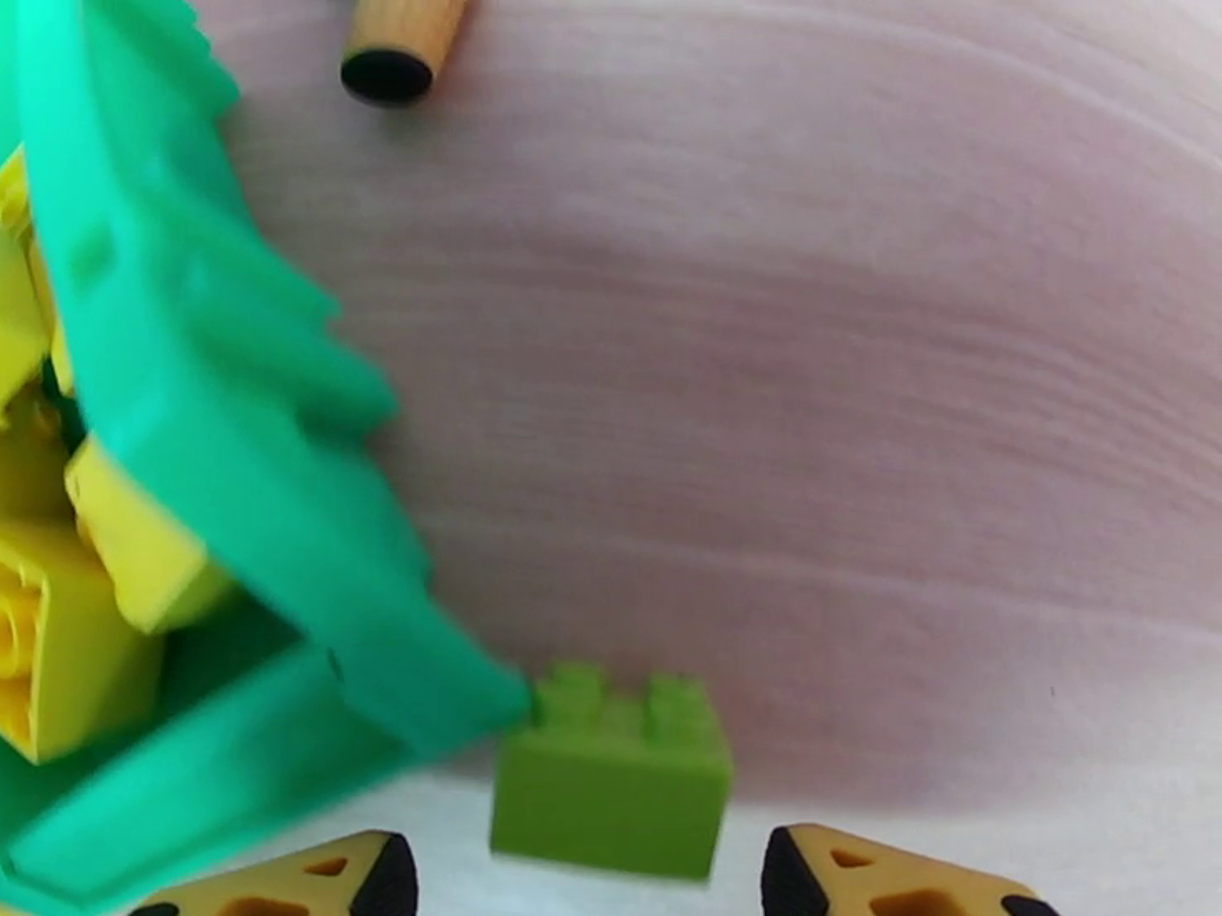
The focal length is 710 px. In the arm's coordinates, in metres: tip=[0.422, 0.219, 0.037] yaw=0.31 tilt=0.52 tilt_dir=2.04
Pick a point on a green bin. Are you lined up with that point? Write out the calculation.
Green bin: pixel (225, 426)
Where the gripper would land: (592, 866)
Offset right in the picture ≈ -0.026 m
Offset up in the picture ≈ 0.056 m
Picture right, in the arm's axes = (cos(yaw), sin(yaw)) = (cos(0.31), sin(0.31)) = (0.952, 0.305)
Picture up, in the arm's axes = (-sin(yaw), cos(yaw)) = (-0.305, 0.952)
Move = offset right × picture right + offset up × picture up = -0.026 × (0.952, 0.305) + 0.056 × (-0.305, 0.952) = (-0.042, 0.045) m
Target = tip + move = (0.422, 0.219) + (-0.042, 0.045) = (0.380, 0.264) m
Distance to move = √((-0.042)² + 0.045²) = 0.062 m
Lined up (within 0.02 m)? 0.062 ≥ 0.02, so no
